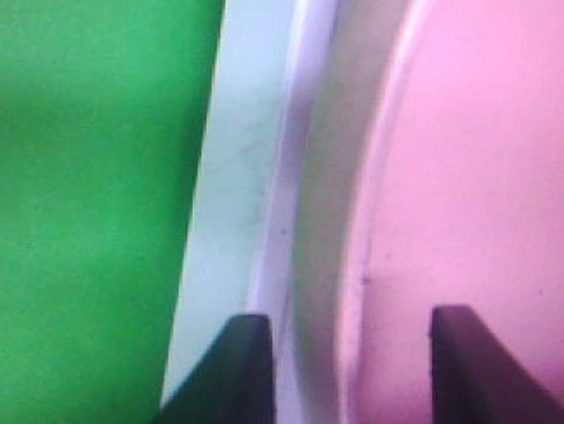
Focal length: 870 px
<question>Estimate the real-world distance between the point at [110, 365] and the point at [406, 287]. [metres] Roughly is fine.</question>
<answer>The distance separating the point at [110, 365] and the point at [406, 287] is roughly 0.07 m.</answer>
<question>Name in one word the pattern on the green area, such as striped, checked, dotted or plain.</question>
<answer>Plain</answer>
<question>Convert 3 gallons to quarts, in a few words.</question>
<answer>12 quarts</answer>
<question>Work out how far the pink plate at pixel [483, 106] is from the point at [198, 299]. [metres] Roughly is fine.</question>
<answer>distance from the pink plate at pixel [483, 106] to the point at [198, 299] is roughly 0.07 m</answer>
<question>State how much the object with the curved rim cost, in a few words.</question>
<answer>Can't tell from the photo.</answer>
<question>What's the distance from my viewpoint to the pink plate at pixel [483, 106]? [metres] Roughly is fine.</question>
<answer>In this image, the depth of the pink plate at pixel [483, 106] is roughly 0.16 m.</answer>
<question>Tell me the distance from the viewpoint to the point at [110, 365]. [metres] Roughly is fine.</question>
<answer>The point at [110, 365] lies at roughly 0.20 m from the camera.</answer>
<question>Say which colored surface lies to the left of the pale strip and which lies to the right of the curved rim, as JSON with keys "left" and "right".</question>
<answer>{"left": "green surface", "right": "pink surface"}</answer>
